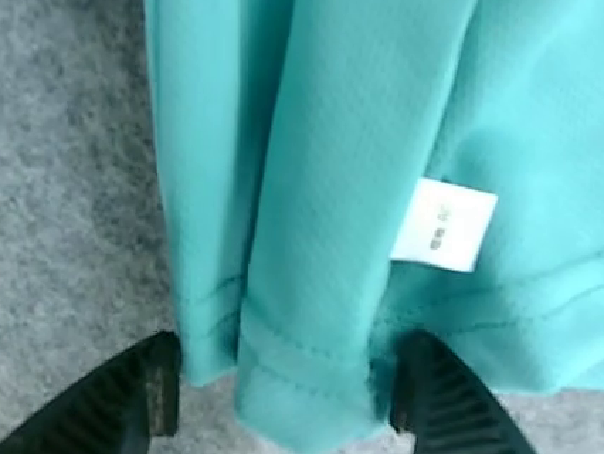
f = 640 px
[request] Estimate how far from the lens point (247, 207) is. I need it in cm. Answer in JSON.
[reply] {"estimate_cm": 11.7}
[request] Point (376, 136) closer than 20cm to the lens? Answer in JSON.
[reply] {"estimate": true}
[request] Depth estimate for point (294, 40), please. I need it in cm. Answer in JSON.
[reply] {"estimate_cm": 10.4}
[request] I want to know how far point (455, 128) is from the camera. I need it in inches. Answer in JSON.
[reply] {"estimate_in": 4.4}
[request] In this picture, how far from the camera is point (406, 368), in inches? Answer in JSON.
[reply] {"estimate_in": 4.5}
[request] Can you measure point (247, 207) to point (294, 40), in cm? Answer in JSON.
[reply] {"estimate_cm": 3.1}
